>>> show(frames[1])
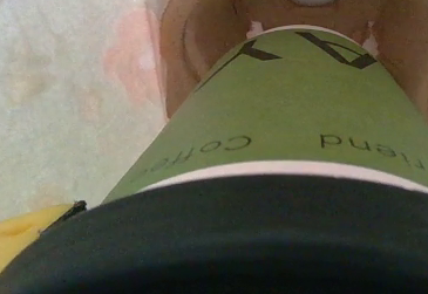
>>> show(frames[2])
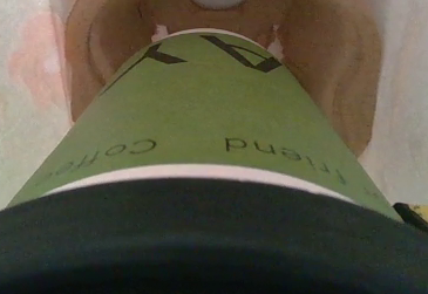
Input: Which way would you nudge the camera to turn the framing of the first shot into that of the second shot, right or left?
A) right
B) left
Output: A
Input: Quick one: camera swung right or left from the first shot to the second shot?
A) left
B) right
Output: B
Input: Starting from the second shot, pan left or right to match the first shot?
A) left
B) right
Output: A
